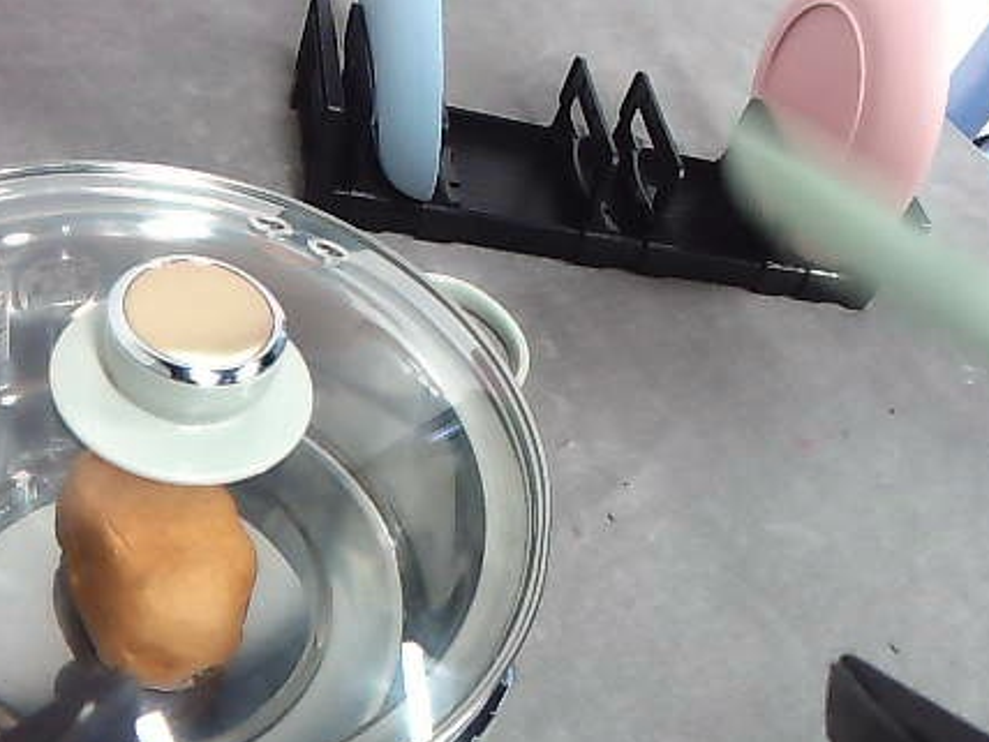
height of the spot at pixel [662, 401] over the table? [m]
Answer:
Approx. 0.000 m.
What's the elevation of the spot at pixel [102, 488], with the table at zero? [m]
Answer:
Approx. 0.104 m.
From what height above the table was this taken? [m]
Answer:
Approx. 0.404 m.
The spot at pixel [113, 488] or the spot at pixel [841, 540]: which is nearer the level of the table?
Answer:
The spot at pixel [841, 540].
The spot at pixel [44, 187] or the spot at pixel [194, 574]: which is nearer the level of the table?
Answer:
The spot at pixel [194, 574].
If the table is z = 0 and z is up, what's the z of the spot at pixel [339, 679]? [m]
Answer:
Approx. 0.034 m.
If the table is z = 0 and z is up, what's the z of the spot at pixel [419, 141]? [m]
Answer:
Approx. 0.087 m.
